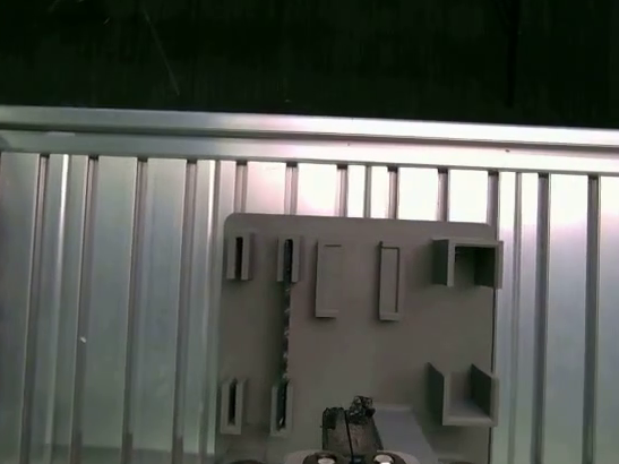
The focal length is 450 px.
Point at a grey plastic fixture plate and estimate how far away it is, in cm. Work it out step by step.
Pixel: (393, 297)
Edge pixels: (220, 337), (492, 344)
Size in the image = sqrt((492 - 220)^2 + (344 - 337)^2) = 272 px
Physical size: about 20.8 cm
Distance from the camera = focal length * physical size / size in the image = 450 * 20.8 / 272 = 34.4 cm
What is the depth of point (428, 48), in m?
1.133
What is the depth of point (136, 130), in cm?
35.4
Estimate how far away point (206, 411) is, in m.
0.346
